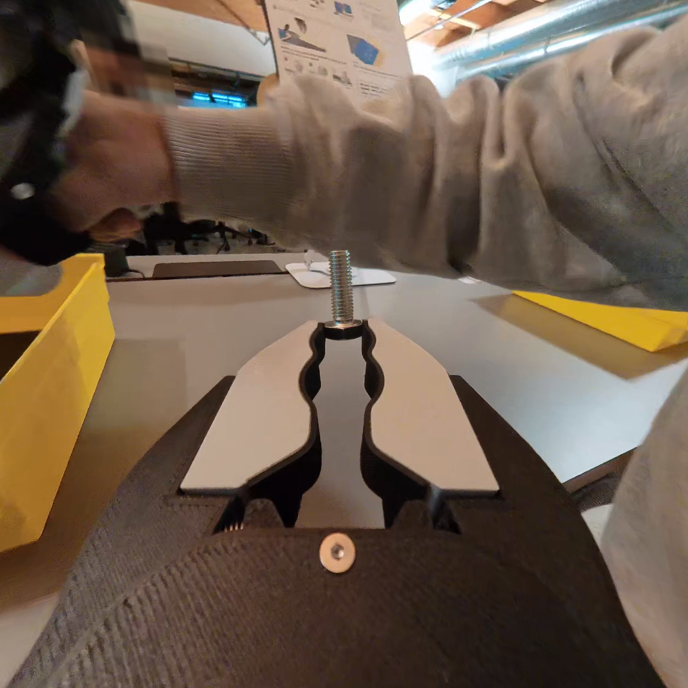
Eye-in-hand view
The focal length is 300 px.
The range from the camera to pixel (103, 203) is 158 millimetres.
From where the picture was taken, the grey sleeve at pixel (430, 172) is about 207 millimetres away.
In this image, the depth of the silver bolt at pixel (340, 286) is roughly 129 millimetres.
